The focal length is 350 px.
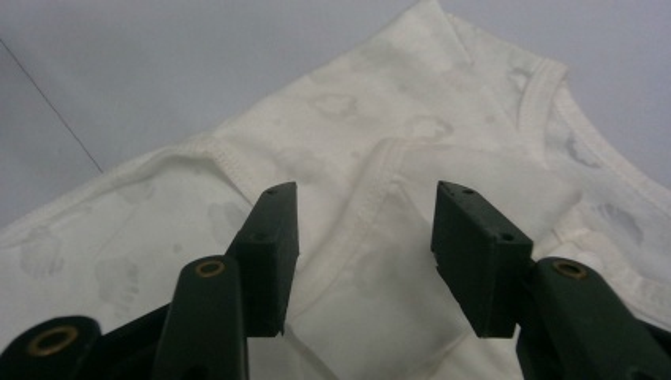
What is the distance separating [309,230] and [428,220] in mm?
42

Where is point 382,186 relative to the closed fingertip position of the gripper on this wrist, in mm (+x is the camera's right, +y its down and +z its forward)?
(9, -8, 17)

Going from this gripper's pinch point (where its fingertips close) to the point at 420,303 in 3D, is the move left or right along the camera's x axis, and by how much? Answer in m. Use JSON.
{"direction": "right", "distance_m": 0.019}

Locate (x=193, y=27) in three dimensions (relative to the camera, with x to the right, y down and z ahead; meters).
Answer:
(-0.069, -0.079, 0.168)

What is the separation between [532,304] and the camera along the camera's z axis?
65mm

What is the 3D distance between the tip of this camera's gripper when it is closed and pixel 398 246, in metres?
0.021

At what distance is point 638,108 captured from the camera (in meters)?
0.150

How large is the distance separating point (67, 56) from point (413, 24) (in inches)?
6.51

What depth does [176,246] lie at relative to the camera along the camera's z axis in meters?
0.120

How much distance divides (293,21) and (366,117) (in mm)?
69

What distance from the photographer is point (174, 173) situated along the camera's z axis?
0.436 feet

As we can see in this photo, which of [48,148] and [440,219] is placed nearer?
[440,219]

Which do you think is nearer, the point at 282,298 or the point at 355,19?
the point at 282,298

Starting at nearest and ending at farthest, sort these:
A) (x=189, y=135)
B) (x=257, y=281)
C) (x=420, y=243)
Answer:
1. (x=257, y=281)
2. (x=420, y=243)
3. (x=189, y=135)

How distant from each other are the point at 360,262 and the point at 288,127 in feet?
0.204

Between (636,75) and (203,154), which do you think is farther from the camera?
(636,75)

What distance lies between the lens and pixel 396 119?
0.469 feet

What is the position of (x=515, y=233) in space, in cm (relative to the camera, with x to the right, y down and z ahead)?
(3.7, 0.9, 7.0)

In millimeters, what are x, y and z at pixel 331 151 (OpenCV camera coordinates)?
(-1, -15, 137)

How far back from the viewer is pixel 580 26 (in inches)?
6.74

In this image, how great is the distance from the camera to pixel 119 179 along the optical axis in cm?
13.2

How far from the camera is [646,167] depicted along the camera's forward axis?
138 millimetres

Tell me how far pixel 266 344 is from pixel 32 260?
0.287ft

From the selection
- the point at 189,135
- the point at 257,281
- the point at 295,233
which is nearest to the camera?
the point at 257,281

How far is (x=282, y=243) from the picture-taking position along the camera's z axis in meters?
0.077

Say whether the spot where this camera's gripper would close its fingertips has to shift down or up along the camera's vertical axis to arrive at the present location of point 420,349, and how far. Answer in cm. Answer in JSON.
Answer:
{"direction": "down", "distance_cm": 4.3}
